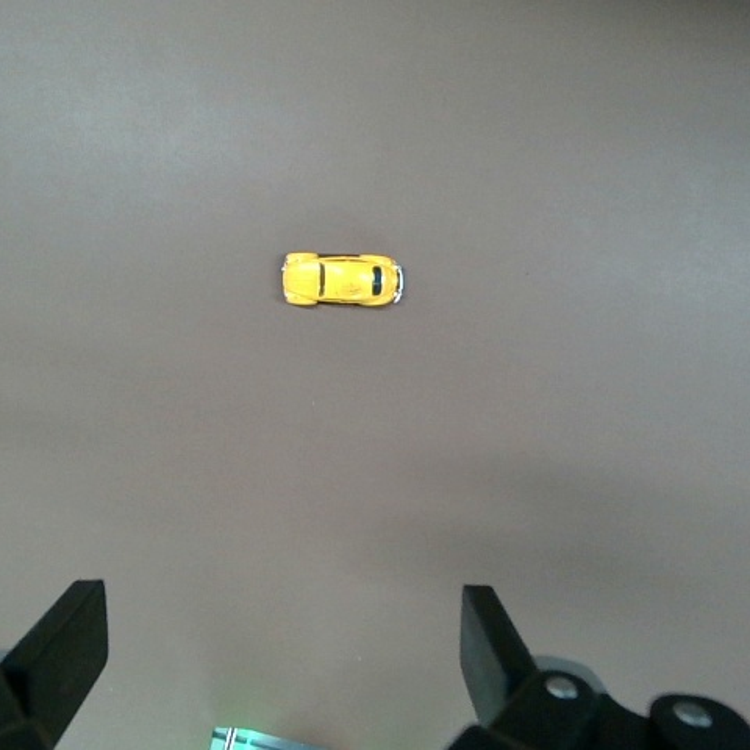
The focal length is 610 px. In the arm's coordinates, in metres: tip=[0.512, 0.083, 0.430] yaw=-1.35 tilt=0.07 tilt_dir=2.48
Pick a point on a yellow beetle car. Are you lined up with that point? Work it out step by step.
Yellow beetle car: pixel (344, 280)
Where the gripper would land: (336, 368)
Error right in the picture ≈ 0.010 m
Error up in the picture ≈ 0.085 m
Picture right, in the arm's axes = (cos(yaw), sin(yaw)) = (cos(-1.35), sin(-1.35)) = (0.219, -0.976)
Picture up, in the arm's axes = (-sin(yaw), cos(yaw)) = (0.976, 0.219)
Move = error right * picture right + error up * picture up = 0.010 * (0.219, -0.976) + 0.085 * (0.976, 0.219) = (0.085, 0.009) m
New position = tip + move = (0.512, 0.083) + (0.085, 0.009) = (0.597, 0.092) m
Length of the move = sqrt(0.085^2 + 0.009^2) = 0.085 m
Lined up (within 0.02 m)? 0.085 >= 0.02, so no
